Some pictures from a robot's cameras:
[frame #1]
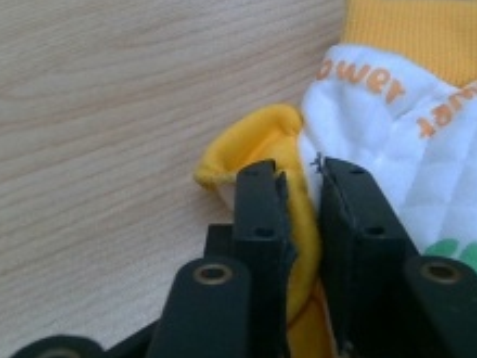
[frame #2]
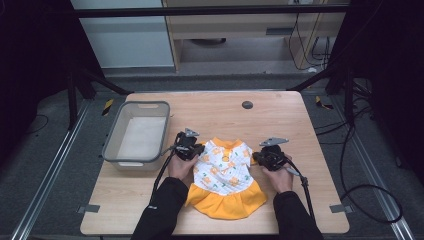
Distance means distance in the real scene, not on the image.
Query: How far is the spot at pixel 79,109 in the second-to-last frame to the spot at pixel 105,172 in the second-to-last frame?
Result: Just about 0.021m.
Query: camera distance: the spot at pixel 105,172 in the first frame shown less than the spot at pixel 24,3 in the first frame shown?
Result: Yes
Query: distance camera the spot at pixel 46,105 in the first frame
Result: Looks like 0.125m.
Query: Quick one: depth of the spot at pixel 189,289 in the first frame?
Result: It's about 0.064m away.
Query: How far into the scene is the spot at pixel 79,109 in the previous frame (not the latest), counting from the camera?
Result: Around 0.125m.
